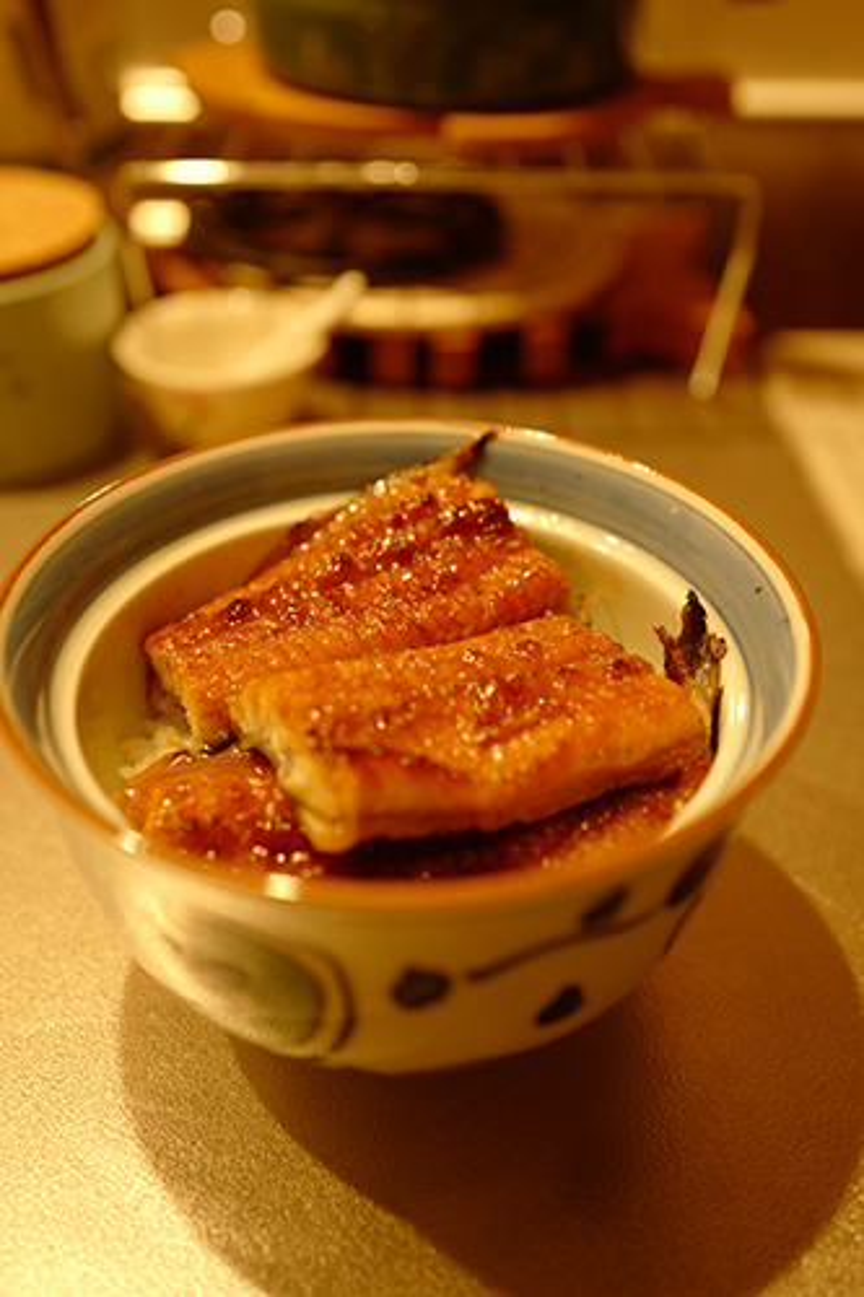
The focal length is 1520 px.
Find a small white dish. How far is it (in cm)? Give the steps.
Pixel: (214, 364)
Edges: (120, 377), (328, 346)
Span in pixels = √((328 - 120)² + (377 - 346)²) = 210 px
Actual span ≈ 7.3 cm
Distance = focal length · actual span / span in pixels = 1520 · 7.3 / 210 = 52.8 cm
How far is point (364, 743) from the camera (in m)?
0.277
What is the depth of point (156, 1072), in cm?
31.4
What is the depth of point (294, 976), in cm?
26.4
